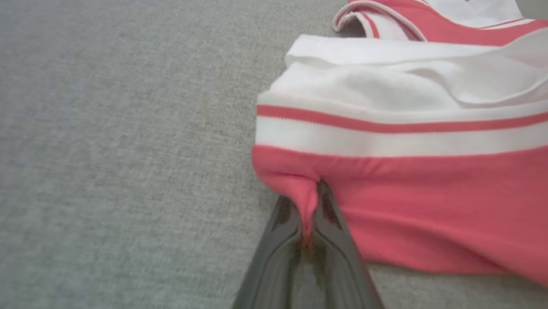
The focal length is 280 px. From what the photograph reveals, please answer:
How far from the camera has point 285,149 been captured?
92mm

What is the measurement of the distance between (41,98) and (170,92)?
0.154 feet

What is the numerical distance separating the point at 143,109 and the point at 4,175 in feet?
0.155

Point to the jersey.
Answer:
(479, 205)

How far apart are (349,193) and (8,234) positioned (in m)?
0.104

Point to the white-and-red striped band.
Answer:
(429, 126)

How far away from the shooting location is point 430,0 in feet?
0.750

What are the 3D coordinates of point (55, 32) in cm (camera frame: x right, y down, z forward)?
(-10.5, -5.9, 14.2)

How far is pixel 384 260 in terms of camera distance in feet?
0.278

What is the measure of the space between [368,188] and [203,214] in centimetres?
5.9

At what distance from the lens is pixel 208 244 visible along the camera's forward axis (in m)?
0.083

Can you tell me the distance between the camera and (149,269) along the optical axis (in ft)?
0.254

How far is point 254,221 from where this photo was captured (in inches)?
3.48

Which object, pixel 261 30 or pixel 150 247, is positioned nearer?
pixel 150 247

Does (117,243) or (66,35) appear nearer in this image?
(117,243)

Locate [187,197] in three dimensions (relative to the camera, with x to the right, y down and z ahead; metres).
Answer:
(-0.028, 0.014, 0.092)

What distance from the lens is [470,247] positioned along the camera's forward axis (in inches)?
3.30

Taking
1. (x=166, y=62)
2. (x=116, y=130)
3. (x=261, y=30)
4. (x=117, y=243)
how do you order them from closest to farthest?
(x=117, y=243), (x=116, y=130), (x=166, y=62), (x=261, y=30)

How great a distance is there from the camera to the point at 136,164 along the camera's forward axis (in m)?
0.098
